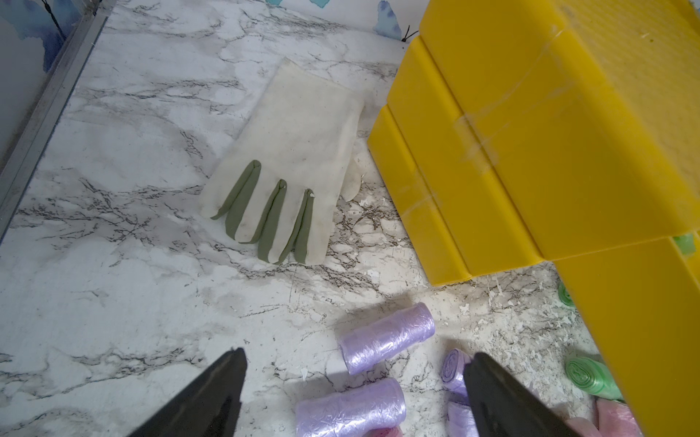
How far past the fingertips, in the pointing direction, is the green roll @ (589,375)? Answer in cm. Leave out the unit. 11.9
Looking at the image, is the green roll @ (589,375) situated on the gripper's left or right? right
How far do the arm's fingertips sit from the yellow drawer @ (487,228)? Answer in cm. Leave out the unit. 15.8
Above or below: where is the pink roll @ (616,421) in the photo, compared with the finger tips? below
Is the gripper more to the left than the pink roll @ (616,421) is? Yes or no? yes
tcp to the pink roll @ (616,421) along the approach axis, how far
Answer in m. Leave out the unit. 0.092
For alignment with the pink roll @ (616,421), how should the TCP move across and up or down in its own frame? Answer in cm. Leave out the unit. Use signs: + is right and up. (30.3, -23.0)
